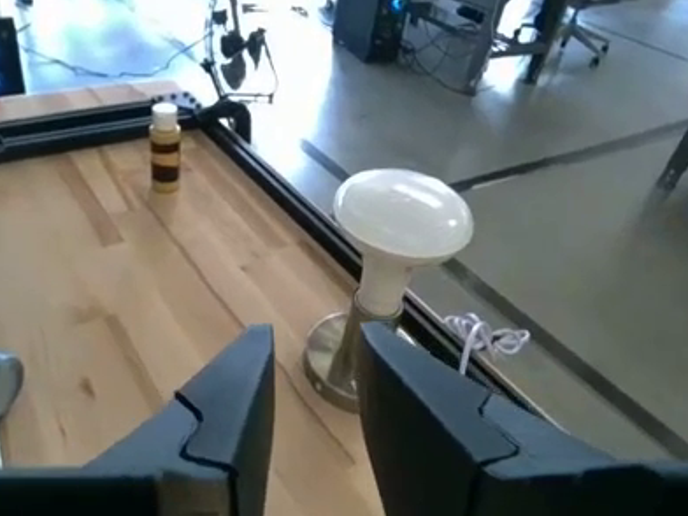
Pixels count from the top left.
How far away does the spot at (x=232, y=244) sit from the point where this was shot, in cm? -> 59.3 cm
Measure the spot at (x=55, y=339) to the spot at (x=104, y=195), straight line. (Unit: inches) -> 8.8 in
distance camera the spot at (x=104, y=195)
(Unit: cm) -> 62.4 cm
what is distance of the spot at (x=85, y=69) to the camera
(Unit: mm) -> 2871 mm
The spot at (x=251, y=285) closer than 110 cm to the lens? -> yes
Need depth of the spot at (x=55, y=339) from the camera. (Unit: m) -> 0.452 m
